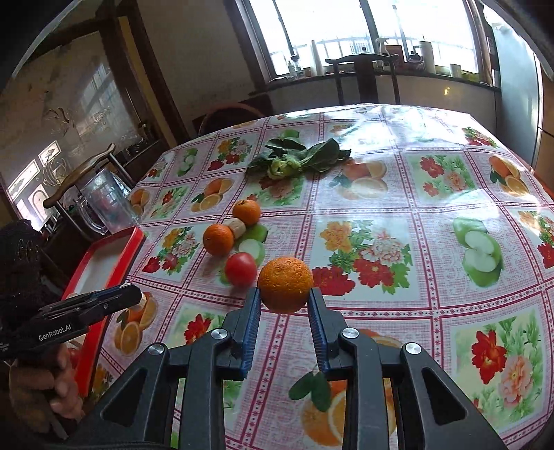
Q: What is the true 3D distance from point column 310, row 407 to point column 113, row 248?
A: 0.446 m
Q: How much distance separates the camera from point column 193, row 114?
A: 1.578 m
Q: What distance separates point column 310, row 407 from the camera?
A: 0.109 m
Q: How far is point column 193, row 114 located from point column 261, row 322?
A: 2.007 m
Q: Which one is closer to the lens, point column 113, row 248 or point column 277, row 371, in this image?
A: point column 277, row 371
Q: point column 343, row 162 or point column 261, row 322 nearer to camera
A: point column 261, row 322
